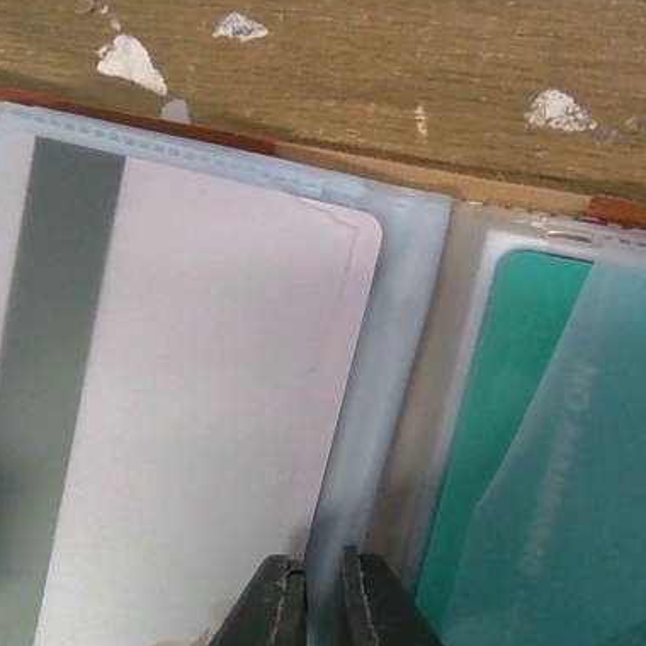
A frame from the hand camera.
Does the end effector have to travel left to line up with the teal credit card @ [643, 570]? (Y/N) N
